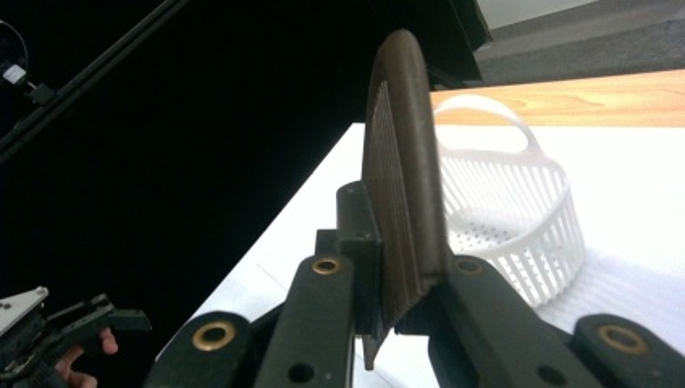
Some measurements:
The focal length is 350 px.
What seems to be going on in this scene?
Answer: A gripper is holding up an item above a white table, perhaps to move it somewhere.
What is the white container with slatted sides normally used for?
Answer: It is normally used for storing or carrying small items.
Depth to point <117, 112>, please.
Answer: About 96.8 cm
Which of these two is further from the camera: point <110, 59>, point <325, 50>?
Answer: Point <325, 50>
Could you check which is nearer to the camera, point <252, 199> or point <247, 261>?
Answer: Point <247, 261>
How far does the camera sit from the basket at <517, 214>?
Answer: About 30.1 cm
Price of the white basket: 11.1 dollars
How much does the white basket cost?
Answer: 11.1 dollars
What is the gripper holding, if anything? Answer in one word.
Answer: Comb
